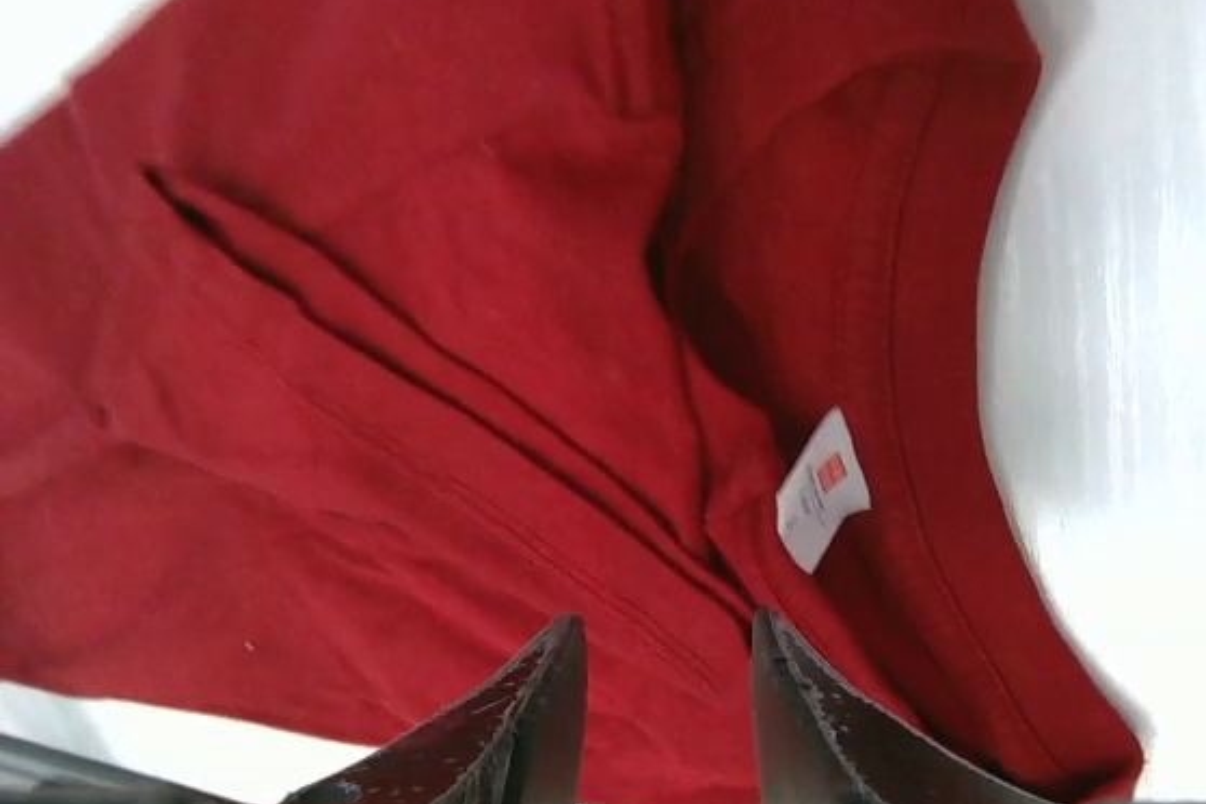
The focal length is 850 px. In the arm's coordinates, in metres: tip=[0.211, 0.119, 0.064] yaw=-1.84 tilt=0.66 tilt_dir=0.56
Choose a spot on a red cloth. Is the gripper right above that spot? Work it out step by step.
Red cloth: at (357, 405)
Going straight down, the gripper lands at: (759, 546)
Error right in the picture ≈ -0.100 m
Error up in the picture ≈ 0.018 m
Picture right, in the arm's axes = (cos(yaw), sin(yaw)) = (cos(-1.84), sin(-1.84)) = (-0.266, -0.964)
Picture up, in the arm's axes = (-sin(yaw), cos(yaw)) = (0.964, -0.266)
Move = error right × picture right + error up × picture up = -0.100 × (-0.266, -0.964) + 0.018 × (0.964, -0.266) = (0.044, 0.092) m
New position = tip + move = (0.211, 0.119) + (0.044, 0.092) = (0.255, 0.211) m
Distance to move = √(0.044² + 0.092²) = 0.102 m
Lined up (within 0.02 m)? 0.102 ≥ 0.02, so no
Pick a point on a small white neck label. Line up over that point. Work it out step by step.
Small white neck label: at (824, 491)
Going straight down, the gripper lands at: (759, 546)
Error right in the picture ≈ 0.010 m
Error up in the picture ≈ 0.012 m
Picture right, in the arm's axes = (cos(yaw), sin(yaw)) = (cos(-1.84), sin(-1.84)) = (-0.266, -0.964)
Picture up, in the arm's axes = (-sin(yaw), cos(yaw)) = (0.964, -0.266)
Move = error right × picture right + error up × picture up = 0.010 × (-0.266, -0.964) + 0.012 × (0.964, -0.266) = (0.009, -0.013) m
New position = tip + move = (0.211, 0.119) + (0.009, -0.013) = (0.220, 0.106) m
Distance to move = √(0.009² + (-0.013)²) = 0.016 m
Lined up before moving (within 0.02 m)? 0.016 < 0.02, so yes
